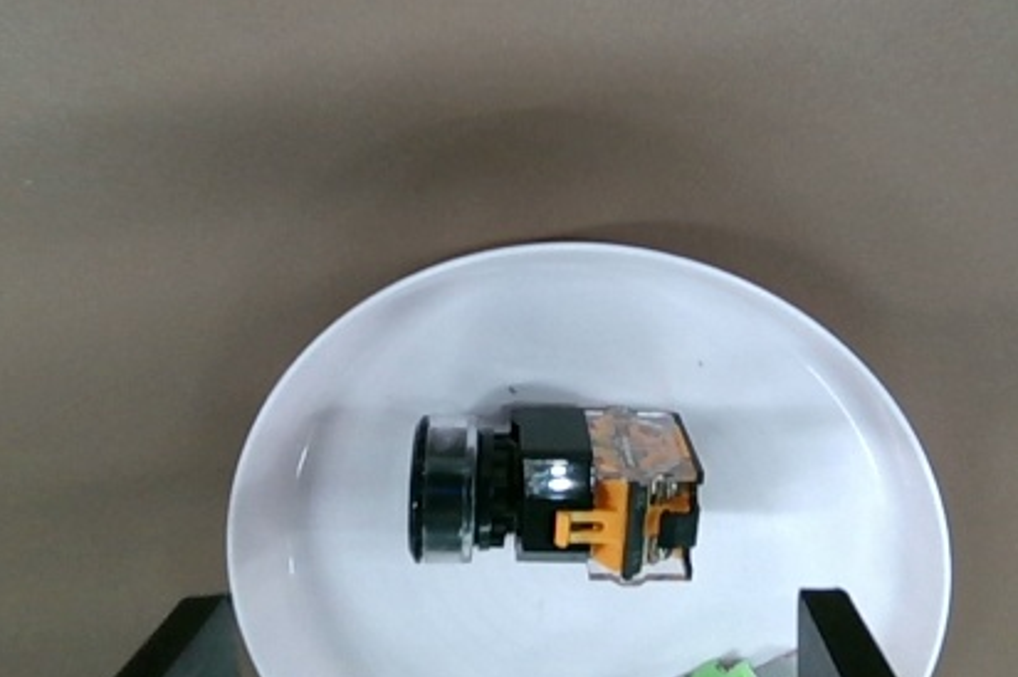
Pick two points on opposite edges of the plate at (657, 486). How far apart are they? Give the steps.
Real size ≈ 18.1 cm
Endpoints: (251, 652), (885, 394)
Size in pixels = √((885 - 251)² + (652 - 394)²) = 684 px
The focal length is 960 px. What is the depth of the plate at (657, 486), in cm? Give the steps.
Distance from the camera = focal length · real size / size in pixels = 960 · 18.1 / 684 = 25.4 cm
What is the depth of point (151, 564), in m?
0.28
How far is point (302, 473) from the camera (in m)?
0.26
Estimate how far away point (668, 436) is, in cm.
23.5
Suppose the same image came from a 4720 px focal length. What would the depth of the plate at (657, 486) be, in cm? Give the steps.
Distance from the camera = focal length · real size / size in pixels = 4720 · 18.1 / 684 = 124.9 cm
